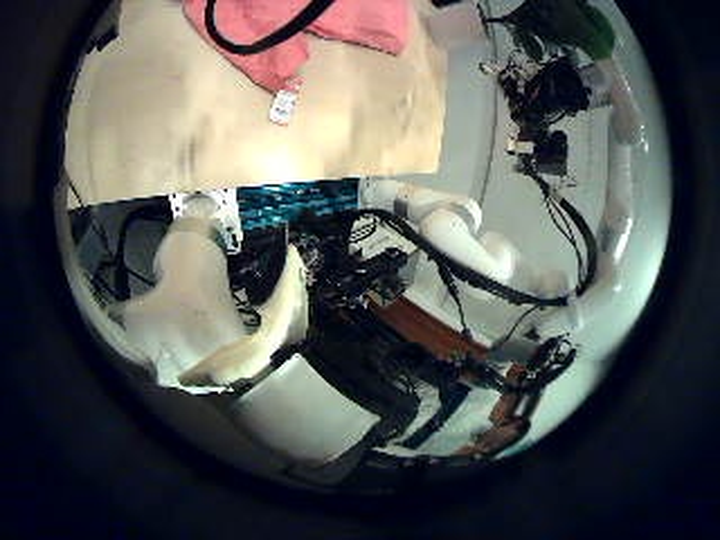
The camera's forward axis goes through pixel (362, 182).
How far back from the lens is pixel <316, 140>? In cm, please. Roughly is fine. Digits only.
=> 34
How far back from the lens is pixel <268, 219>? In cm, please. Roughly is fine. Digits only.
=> 35
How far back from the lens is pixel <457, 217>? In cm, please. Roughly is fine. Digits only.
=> 28
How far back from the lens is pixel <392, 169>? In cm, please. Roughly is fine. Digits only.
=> 52
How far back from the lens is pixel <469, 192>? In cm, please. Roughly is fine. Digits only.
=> 104
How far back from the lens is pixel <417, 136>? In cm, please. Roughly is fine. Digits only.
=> 57
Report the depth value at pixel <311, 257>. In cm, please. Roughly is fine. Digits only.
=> 46
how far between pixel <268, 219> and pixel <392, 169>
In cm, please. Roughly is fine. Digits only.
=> 37
